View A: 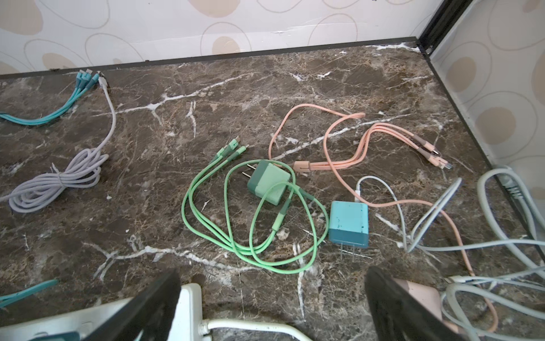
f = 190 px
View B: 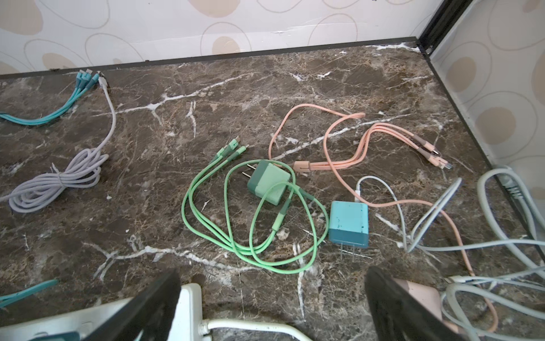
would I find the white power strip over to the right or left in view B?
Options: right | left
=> left
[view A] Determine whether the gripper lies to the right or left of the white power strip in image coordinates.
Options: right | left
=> right
